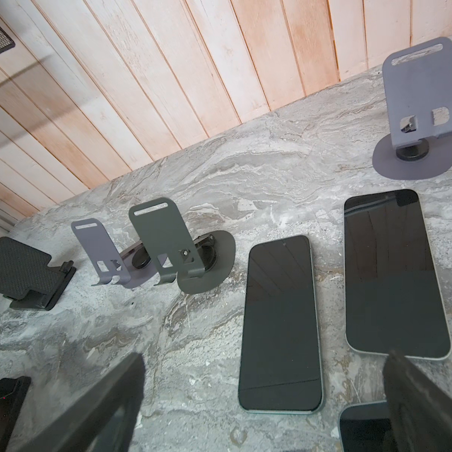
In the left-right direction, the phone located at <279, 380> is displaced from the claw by 1.5 centimetres right.
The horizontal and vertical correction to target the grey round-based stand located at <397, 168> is 15.7 centimetres right and 0.8 centimetres up.
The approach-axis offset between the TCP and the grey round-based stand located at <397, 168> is 21.9 centimetres.
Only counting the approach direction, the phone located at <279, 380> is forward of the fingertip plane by 6.5 centimetres.
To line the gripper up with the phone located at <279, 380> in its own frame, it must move 11.0 centimetres down.
